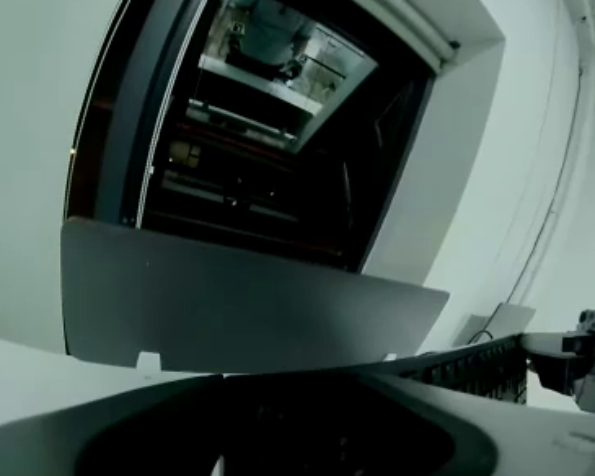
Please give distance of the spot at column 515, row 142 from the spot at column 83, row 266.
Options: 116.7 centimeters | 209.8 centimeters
116.7 centimeters
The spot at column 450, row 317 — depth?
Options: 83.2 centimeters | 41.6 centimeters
83.2 centimeters
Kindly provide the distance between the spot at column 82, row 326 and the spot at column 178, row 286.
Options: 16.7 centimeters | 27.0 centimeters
16.7 centimeters
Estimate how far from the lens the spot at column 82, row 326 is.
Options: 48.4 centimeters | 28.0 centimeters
28.0 centimeters
